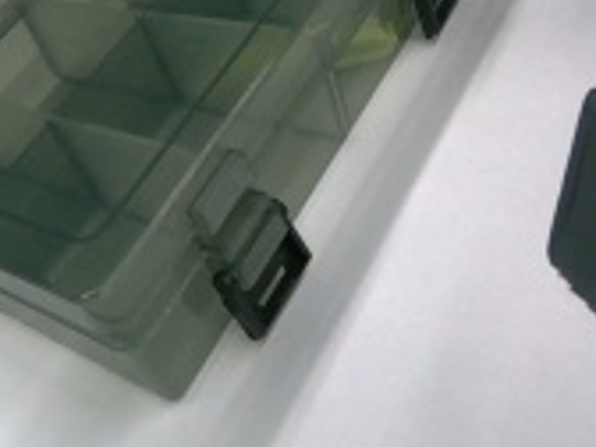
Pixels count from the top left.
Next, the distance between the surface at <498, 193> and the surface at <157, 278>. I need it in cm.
9.8
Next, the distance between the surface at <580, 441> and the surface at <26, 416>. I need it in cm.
13.3
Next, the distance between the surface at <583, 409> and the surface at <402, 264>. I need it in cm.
5.3
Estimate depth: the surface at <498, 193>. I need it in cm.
21.9
